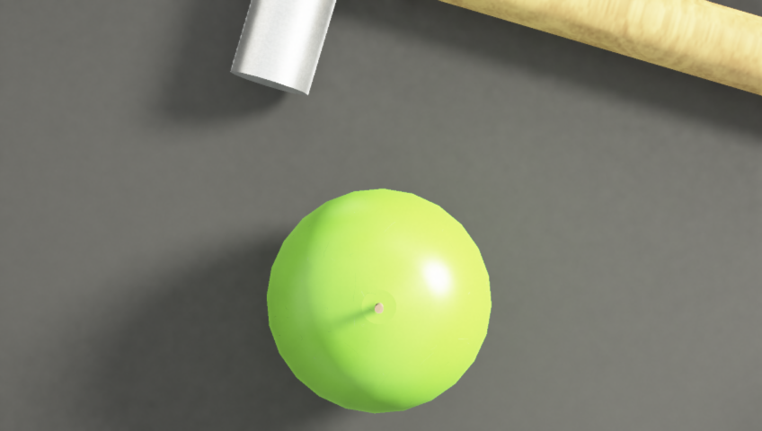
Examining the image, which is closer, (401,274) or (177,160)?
(401,274)

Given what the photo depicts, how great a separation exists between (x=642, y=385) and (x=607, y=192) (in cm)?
6.7

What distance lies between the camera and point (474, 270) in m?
0.386

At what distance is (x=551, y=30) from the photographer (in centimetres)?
42.0

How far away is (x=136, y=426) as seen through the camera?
0.434 meters

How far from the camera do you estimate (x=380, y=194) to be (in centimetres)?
39.1

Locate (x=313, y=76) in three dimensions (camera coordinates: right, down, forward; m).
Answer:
(-0.023, -0.046, 0.422)

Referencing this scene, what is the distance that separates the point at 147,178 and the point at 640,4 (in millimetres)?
175

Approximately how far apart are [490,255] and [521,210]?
1.9cm

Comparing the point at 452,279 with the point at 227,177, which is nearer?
the point at 452,279

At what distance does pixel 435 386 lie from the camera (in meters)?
0.385

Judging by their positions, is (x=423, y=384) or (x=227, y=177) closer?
(x=423, y=384)

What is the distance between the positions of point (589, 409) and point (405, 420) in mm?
63

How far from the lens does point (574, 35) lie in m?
0.418

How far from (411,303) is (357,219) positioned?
0.101 feet

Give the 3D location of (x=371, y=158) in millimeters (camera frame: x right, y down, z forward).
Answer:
(-3, -20, 435)

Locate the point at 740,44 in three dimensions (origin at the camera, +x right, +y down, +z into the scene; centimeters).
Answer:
(11.6, -5.5, 41.0)

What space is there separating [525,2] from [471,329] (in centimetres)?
11.0

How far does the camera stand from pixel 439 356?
0.377 metres

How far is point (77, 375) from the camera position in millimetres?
434

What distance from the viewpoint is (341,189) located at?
1.427ft
